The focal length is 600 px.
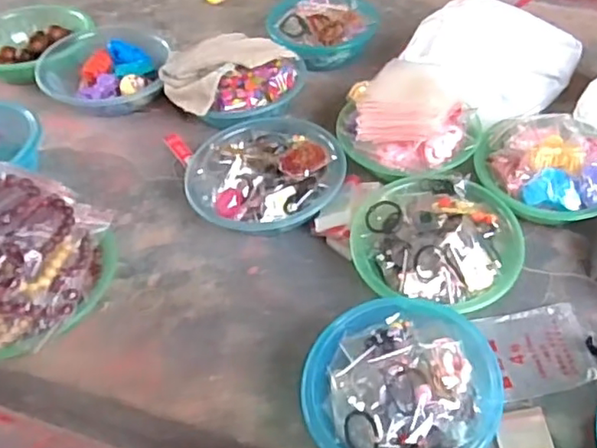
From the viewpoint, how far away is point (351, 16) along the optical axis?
4.069 ft

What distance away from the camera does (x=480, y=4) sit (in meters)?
1.166

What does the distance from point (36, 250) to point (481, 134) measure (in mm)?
656

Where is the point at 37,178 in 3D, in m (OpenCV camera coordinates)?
(-0.322, -0.060, 0.838)

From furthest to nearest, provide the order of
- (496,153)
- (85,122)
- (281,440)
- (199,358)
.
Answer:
(85,122) → (496,153) → (199,358) → (281,440)

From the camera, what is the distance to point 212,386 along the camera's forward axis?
0.799 m

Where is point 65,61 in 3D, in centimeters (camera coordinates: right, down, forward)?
(-41.7, -30.2, 119.4)

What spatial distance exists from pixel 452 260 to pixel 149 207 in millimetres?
502

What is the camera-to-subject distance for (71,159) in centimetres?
112.8

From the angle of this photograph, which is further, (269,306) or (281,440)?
(269,306)

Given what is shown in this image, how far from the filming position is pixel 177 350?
841 millimetres

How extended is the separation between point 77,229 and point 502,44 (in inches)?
32.49

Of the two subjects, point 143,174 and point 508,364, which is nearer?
point 508,364

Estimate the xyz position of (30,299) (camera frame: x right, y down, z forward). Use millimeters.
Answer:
(-309, 87, 798)

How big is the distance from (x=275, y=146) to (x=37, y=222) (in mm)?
339

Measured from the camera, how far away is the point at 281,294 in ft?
2.821

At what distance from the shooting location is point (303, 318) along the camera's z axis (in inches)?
32.91

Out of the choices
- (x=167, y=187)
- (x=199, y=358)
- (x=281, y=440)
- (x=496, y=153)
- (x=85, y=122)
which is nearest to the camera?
(x=281, y=440)

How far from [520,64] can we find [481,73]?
88 millimetres

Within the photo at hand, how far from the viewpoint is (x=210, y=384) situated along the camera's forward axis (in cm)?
80.2

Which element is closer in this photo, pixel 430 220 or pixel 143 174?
pixel 430 220

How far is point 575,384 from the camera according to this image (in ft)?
2.409

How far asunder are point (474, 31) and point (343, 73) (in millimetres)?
277
